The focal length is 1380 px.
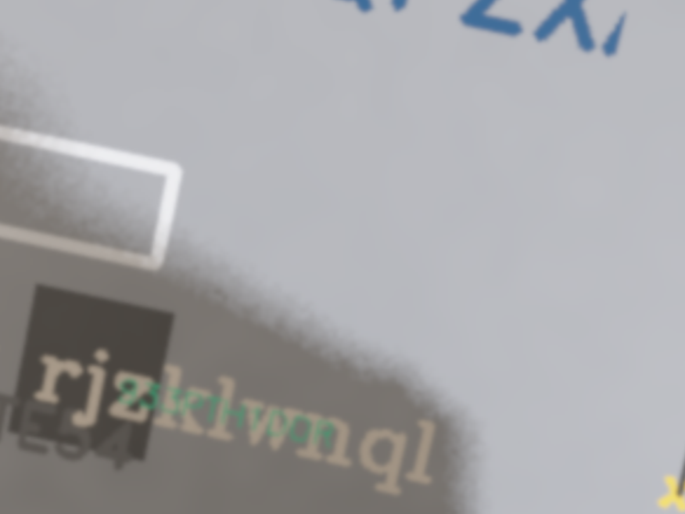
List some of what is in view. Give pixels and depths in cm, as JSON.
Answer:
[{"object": "book", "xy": [383, 292], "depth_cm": 12.6}]

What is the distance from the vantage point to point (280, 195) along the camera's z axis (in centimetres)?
12.5

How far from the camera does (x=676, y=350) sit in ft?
0.419

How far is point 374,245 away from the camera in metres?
0.126

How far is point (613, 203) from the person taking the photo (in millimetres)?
126
